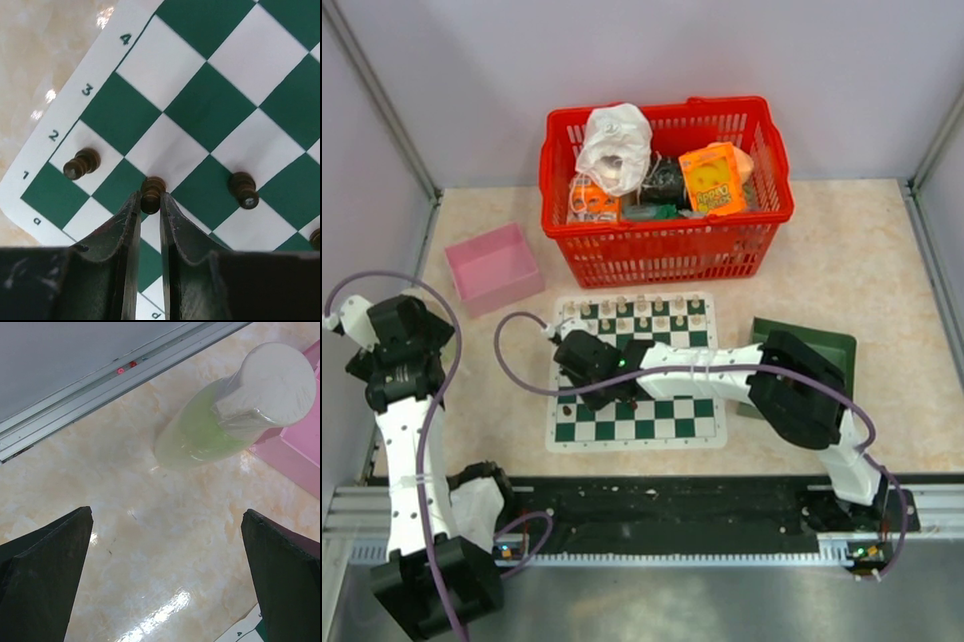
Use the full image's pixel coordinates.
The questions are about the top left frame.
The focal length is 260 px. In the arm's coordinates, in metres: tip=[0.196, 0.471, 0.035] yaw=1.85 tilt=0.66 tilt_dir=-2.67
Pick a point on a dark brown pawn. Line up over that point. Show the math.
Dark brown pawn: pixel (153, 188)
Where the gripper would land: (151, 197)
Gap right in the picture ~ 0.000 m
Gap up in the picture ~ 0.002 m
Picture right, in the arm's axes = (cos(yaw), sin(yaw)) = (cos(1.85), sin(1.85)) = (-0.276, 0.961)
Picture up, in the arm's axes = (-sin(yaw), cos(yaw)) = (-0.961, -0.276)
Move = gap right * picture right + gap up * picture up = 0.000 * (-0.276, 0.961) + 0.002 * (-0.961, -0.276) = (-0.002, -0.001) m
Target = tip + move = (0.196, 0.471) + (-0.002, -0.001) = (0.194, 0.470) m
Length of the move = sqrt((-0.002)**2 + (-0.001)**2) = 0.002 m
Lined up before moving (within 0.02 m)? 0.002 < 0.02, so yes
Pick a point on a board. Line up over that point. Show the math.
Board: pixel (211, 107)
Where the gripper would land: (151, 197)
Gap right in the picture ~ 0.031 m
Gap up in the picture ~ 0.051 m
Picture right, in the arm's axes = (cos(yaw), sin(yaw)) = (cos(1.85), sin(1.85)) = (-0.276, 0.961)
Picture up, in the arm's axes = (-sin(yaw), cos(yaw)) = (-0.961, -0.276)
Move = gap right * picture right + gap up * picture up = 0.031 * (-0.276, 0.961) + 0.051 * (-0.961, -0.276) = (-0.058, 0.016) m
Target = tip + move = (0.196, 0.471) + (-0.058, 0.016) = (0.138, 0.487) m
Length of the move = sqrt((-0.058)**2 + 0.016**2) = 0.060 m
Lined up before moving (within 0.02 m)? 0.060 >= 0.02, so no
